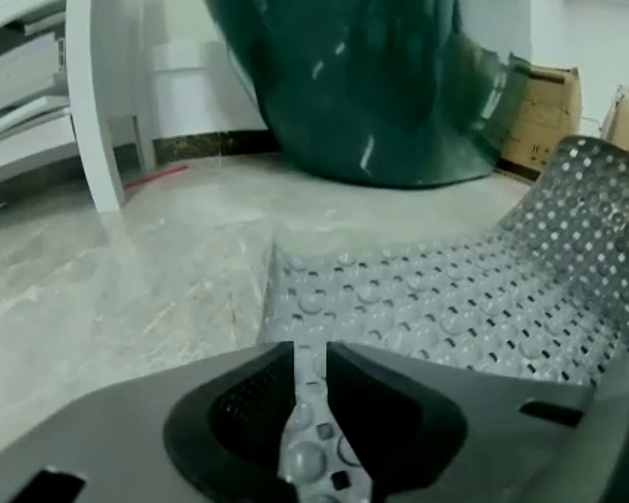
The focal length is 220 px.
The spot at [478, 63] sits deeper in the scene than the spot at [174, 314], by 0.177 m.
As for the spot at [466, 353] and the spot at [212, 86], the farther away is the spot at [212, 86].
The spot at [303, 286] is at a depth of 0.210 m.
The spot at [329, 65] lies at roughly 0.332 m from the camera.
